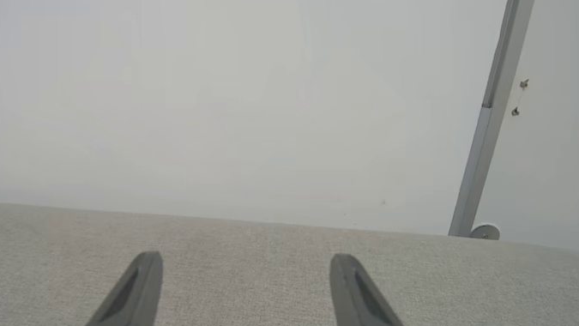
Prompt: For pixel 250,240 and pixel 397,117, whose distance to the camera is larger?
Response: pixel 397,117

Prompt: what is distance of pixel 550,253 to the camera
(Unit: m) Digits only.
Response: 0.447

Prompt: How far into the scene is pixel 299,286, counting from the camera, in m? Digits only.
Response: 0.343

Prompt: Need depth of pixel 326,198 from the camera. (Unit: m) Digits only.
Response: 0.624

Prompt: Estimate depth: pixel 316,197. (Unit: m) Digits only.
Response: 0.623

